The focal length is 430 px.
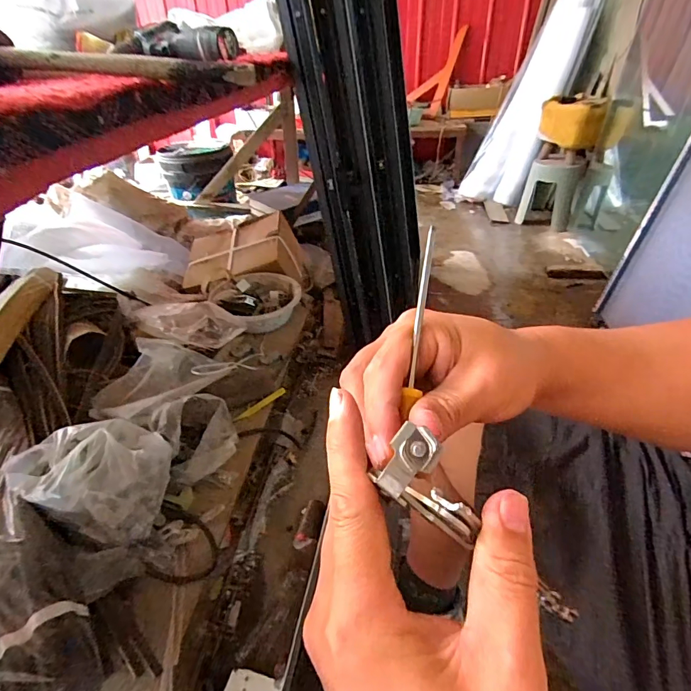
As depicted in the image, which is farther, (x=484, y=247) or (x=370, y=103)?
(x=484, y=247)

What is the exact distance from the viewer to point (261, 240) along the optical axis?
4.476 ft

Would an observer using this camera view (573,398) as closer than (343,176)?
Yes

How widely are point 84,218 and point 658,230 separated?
5.685 feet

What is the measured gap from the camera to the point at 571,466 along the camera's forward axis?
0.43 meters

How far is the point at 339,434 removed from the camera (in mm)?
190

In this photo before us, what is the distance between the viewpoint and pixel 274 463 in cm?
104.9

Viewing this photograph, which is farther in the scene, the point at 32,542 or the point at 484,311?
the point at 484,311

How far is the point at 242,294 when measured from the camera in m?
1.16

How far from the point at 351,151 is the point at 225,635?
103.9cm

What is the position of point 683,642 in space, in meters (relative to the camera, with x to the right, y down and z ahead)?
(0.268, 0.235, 0.338)

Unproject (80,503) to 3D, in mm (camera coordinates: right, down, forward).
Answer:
(-364, 217, 587)

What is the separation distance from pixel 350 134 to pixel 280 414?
2.436 feet

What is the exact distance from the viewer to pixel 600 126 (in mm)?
2093

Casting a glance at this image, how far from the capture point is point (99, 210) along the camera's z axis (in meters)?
1.46

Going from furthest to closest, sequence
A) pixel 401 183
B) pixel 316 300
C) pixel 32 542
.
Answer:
pixel 316 300
pixel 401 183
pixel 32 542

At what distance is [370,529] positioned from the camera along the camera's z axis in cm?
17.5

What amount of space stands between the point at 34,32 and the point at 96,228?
1.586 ft

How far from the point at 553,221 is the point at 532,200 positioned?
171 millimetres

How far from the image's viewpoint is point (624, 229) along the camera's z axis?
7.464ft

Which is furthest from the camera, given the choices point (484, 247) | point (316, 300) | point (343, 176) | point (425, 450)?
point (484, 247)

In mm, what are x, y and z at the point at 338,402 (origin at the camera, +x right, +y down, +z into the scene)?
(-3, 26, 194)

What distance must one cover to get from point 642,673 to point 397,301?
1068 mm
